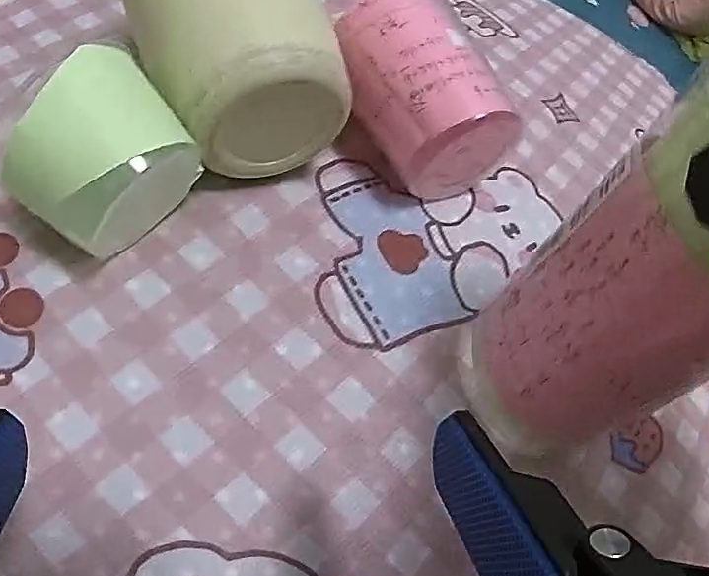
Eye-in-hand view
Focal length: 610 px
What's the distance from my viewpoint to the surface at (142, 425)? In cm, please. A rough figure will do. Don't use digits. Answer: Seventeen centimetres.
From the camera, how far is the cup located at (654, 272)? In cm, please. A rough figure will do. Don't use digits. Answer: Thirteen centimetres.
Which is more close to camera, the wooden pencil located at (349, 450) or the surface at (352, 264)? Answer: No wooden pencil in view.
